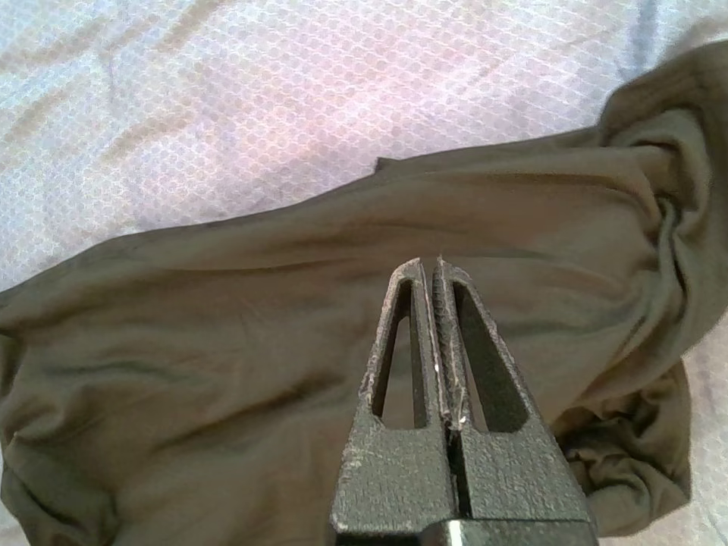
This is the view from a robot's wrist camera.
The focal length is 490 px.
Tell me the distance from the camera to point (516,42).
28.0 centimeters
point (434,212) further than 10 centimeters from cam
True or false?
True
Point (670,200) or point (104,120): which one is nearer the camera?
Point (670,200)
depth from camera for point (497,198)
25.4 centimeters
How far from the camera would you say point (540,304) is?
24.1 centimeters
Find the depth of point (170,48).
33.1 centimeters
